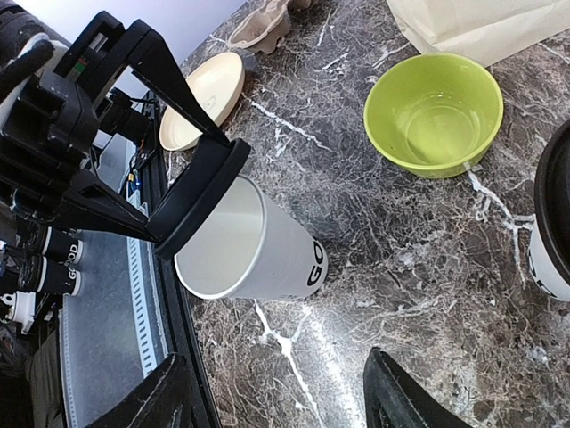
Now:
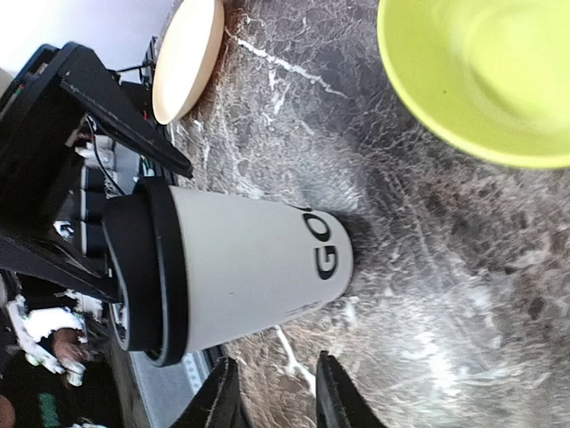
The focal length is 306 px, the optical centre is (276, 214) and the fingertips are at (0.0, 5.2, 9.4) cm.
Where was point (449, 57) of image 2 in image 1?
[396, 131]
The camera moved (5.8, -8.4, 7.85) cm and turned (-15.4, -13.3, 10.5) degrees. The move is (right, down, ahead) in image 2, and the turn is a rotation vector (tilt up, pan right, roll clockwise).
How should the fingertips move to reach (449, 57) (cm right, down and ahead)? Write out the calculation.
In image 1: (396, 131)
Lens distortion: too large to triangulate
Depth: about 11.2 cm
Right of the camera: about 7.9 cm
Down from the camera: about -7.2 cm
From the fingertips = (right, down, depth) - fingertips = (7.9, -7.2, 11.2) - (0.0, 5.2, 9.4) = (7.9, -12.4, 1.8) cm
Between the fingers? no
